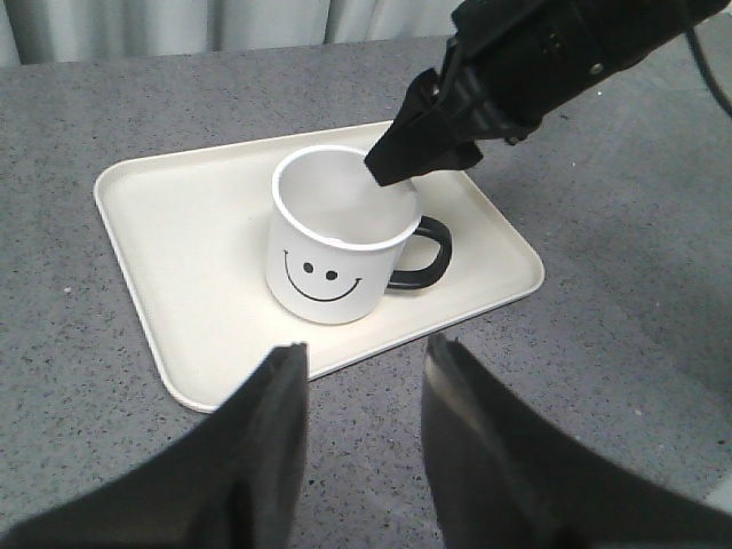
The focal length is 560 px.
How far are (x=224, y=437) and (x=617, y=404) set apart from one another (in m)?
0.38

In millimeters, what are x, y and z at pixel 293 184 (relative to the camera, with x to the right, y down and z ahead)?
(-47, -41, 357)

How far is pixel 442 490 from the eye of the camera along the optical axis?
0.332 feet

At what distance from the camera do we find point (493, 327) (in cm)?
41.5

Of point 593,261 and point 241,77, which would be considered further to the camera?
point 241,77

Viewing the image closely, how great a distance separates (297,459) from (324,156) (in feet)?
0.92

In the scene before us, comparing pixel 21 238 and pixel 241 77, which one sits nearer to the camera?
pixel 21 238

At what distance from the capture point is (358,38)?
2.192 feet

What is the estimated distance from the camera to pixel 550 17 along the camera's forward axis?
0.823 ft

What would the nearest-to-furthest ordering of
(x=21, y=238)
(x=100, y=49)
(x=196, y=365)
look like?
(x=196, y=365)
(x=21, y=238)
(x=100, y=49)

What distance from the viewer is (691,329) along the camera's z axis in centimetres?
46.4

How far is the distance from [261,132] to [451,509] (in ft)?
1.48

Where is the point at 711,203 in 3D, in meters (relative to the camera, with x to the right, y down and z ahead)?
(0.369, -0.049, 0.605)

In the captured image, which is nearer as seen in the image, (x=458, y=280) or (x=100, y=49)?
(x=458, y=280)

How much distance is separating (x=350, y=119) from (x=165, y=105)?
171 mm

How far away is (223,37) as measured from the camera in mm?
608

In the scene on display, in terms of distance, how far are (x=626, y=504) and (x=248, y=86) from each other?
0.54m

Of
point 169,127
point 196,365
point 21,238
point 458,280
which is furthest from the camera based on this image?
point 169,127

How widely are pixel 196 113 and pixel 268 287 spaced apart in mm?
204

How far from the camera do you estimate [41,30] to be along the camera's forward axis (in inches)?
19.81

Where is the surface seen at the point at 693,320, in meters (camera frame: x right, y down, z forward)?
(0.273, 0.060, 0.473)

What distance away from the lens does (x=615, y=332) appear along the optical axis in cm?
44.2

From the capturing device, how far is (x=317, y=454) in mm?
321
